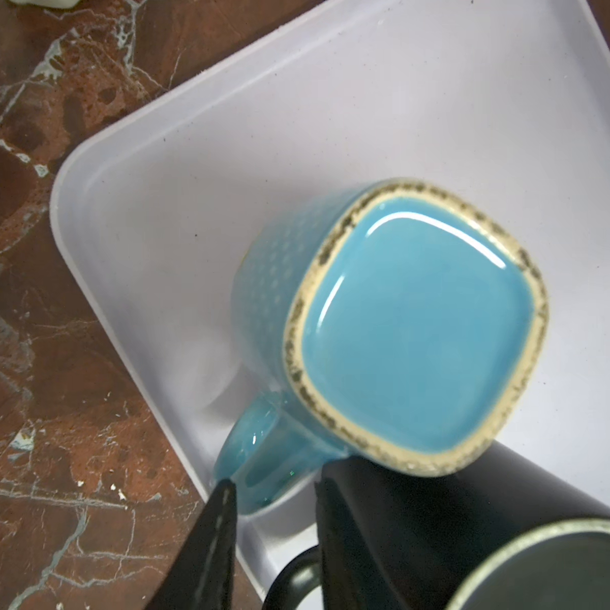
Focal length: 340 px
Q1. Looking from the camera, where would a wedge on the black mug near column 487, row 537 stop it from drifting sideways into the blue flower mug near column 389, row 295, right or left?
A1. Left

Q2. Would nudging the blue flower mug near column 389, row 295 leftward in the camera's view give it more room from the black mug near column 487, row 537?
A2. Yes

